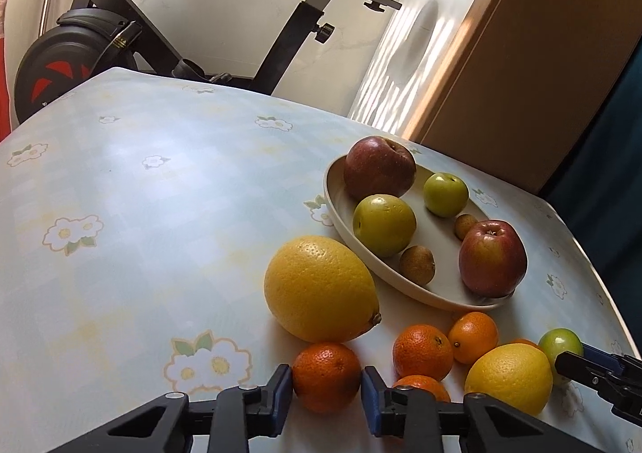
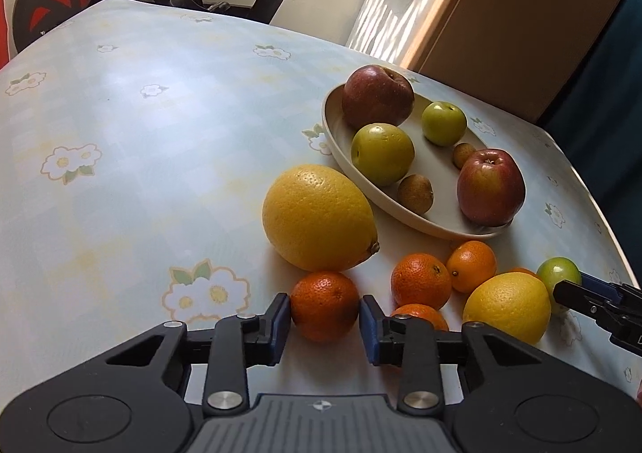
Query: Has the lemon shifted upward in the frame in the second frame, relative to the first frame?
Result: yes
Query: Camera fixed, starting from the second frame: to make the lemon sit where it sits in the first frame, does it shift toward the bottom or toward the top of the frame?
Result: toward the bottom
